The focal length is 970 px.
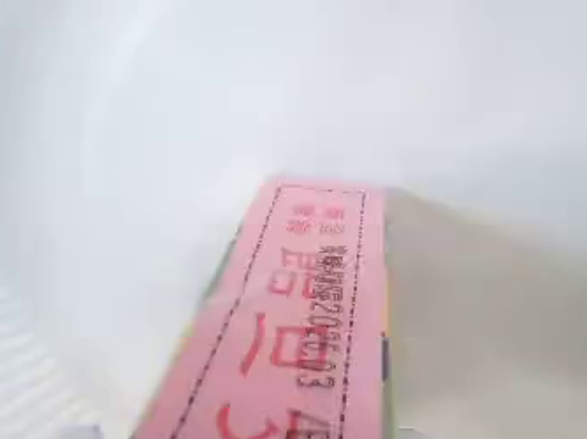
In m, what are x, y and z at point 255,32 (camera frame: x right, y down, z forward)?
(-0.006, -0.028, 0.145)

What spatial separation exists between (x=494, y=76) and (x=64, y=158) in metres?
0.074

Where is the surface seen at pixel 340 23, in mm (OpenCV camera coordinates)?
(7, -29, 142)

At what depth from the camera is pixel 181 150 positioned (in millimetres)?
156

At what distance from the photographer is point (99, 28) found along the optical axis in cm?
15.0

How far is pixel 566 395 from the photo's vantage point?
16.1cm

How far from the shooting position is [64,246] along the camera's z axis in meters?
0.170

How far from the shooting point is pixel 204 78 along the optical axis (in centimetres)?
15.0

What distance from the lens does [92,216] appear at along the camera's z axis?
6.53 inches

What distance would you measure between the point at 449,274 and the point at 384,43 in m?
0.040

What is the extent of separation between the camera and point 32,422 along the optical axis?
18.6 cm

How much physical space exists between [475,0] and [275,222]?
1.70 inches

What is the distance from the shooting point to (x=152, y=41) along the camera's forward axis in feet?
0.490

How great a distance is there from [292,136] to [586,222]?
4.8 cm

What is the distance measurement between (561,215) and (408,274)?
2.7 cm

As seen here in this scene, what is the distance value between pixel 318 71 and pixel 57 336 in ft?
0.246

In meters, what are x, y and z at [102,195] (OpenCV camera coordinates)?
(-0.033, -0.004, 0.163)

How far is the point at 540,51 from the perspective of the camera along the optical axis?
137 mm
